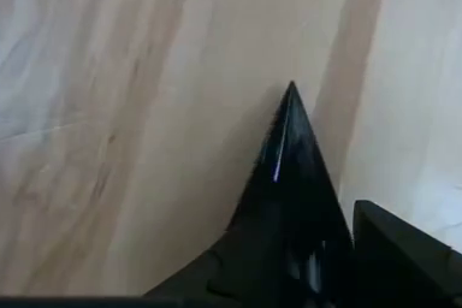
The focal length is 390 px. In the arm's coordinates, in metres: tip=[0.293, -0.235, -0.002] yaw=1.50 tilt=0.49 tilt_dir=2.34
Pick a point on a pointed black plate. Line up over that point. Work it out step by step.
Pointed black plate: pixel (286, 209)
Going straight down, the gripper lands at: (318, 220)
Offset right in the image ~ -0.011 m
Offset up in the image ~ 0.004 m
Image right, in the arm's axes = (cos(yaw), sin(yaw)) = (cos(1.50), sin(1.50)) = (0.071, 0.997)
Image up, in the arm's axes = (-sin(yaw), cos(yaw)) = (-0.997, 0.071)
Move = offset right * image right + offset up * image up = -0.011 * (0.071, 0.997) + 0.004 * (-0.997, 0.071) = (-0.005, -0.011) m
Target = tip + move = (0.293, -0.235) + (-0.005, -0.011) = (0.288, -0.246) m
Distance to move = sqrt((-0.005)**2 + (-0.011)**2) = 0.012 m
Lined up before moving (within 0.02 m)? 0.012 < 0.02, so yes
